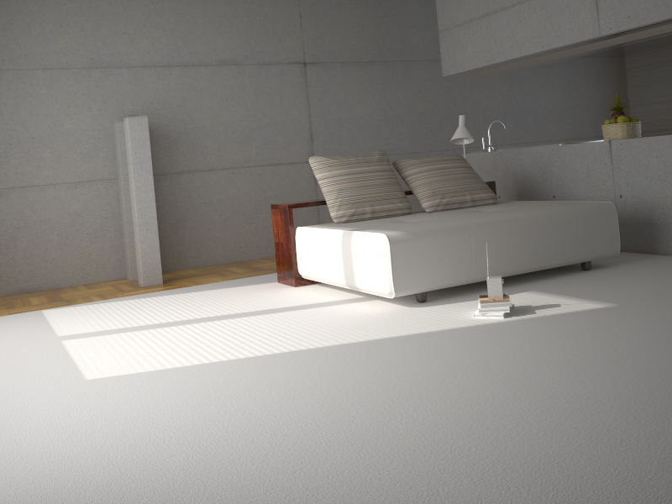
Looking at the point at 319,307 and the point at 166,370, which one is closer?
the point at 166,370

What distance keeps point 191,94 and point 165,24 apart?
2.74 ft

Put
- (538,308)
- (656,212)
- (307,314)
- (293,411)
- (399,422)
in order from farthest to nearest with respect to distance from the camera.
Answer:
1. (656,212)
2. (307,314)
3. (538,308)
4. (293,411)
5. (399,422)

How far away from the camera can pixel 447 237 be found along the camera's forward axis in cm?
523

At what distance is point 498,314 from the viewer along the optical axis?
456cm

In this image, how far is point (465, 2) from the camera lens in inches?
323

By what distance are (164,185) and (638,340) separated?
19.0 feet

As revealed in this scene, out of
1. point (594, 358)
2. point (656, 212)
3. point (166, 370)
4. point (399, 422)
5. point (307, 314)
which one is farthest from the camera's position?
point (656, 212)

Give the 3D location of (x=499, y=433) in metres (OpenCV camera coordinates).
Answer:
(0.59, 0.64, 2.76)

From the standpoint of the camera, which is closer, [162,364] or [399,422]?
[399,422]

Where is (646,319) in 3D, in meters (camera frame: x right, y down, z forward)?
(1.73, 0.37, 4.20)

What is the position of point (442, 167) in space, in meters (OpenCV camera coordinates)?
(0.99, -0.78, 6.85)

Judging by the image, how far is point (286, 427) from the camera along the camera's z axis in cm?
303

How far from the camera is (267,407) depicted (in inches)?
130

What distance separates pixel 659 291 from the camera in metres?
4.92

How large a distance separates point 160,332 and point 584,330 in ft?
8.94

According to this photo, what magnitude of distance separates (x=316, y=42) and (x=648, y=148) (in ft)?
14.2

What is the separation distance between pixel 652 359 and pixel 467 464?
1390mm

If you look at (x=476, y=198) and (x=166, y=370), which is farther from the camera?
(x=476, y=198)

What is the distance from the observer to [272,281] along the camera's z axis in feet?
22.7

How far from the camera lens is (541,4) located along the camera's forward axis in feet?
23.5

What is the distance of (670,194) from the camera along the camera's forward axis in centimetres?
620

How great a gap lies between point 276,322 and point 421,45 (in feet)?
19.1
